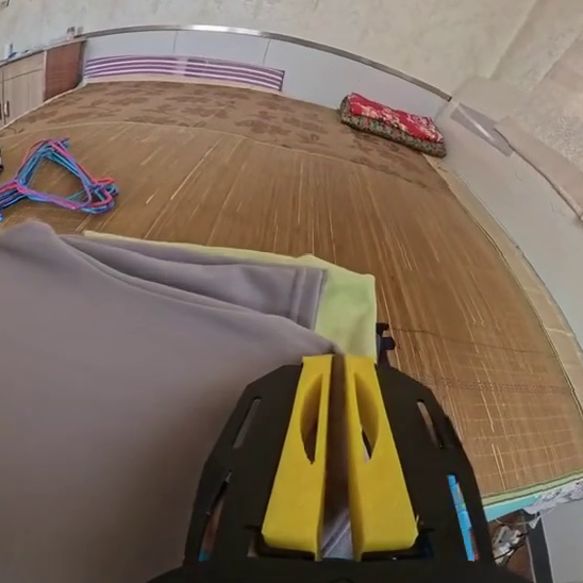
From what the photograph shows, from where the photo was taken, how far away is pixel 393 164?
1.341 meters

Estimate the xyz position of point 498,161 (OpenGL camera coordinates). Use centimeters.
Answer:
(104.7, 76.4, -130.2)

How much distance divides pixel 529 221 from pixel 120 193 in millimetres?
1471

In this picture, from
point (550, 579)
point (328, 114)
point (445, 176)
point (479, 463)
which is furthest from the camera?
point (328, 114)

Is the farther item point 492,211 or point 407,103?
point 407,103

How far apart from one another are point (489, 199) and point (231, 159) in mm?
1237

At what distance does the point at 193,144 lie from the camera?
990 millimetres

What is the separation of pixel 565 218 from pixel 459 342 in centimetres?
87.9

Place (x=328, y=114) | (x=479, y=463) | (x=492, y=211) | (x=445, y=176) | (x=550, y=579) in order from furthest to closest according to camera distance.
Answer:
(x=328, y=114)
(x=445, y=176)
(x=492, y=211)
(x=550, y=579)
(x=479, y=463)

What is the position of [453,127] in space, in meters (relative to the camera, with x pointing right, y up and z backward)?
(1.062, 1.223, -1.784)

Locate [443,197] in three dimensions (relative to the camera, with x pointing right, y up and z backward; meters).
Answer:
(0.652, 0.450, -1.214)

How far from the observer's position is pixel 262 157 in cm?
100.4

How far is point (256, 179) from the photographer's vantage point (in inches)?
34.12

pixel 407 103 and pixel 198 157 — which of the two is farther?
pixel 407 103

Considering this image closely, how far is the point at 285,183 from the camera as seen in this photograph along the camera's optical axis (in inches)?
34.69

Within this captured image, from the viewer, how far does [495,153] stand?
4.391ft

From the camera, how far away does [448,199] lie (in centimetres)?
121.4

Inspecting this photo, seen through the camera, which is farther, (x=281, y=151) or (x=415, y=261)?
(x=281, y=151)

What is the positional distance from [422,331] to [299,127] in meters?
1.296

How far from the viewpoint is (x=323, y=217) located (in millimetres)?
779

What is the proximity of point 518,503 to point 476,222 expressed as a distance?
1.082 metres

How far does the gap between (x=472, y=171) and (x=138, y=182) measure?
164.9 cm

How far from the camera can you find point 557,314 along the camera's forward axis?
2.547 feet
